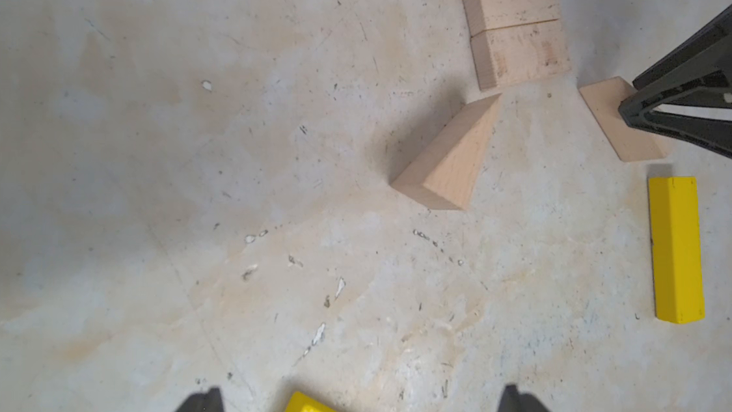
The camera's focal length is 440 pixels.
Estimate how far from the lens the yellow bar at (674, 191) is. Round it.
11 in

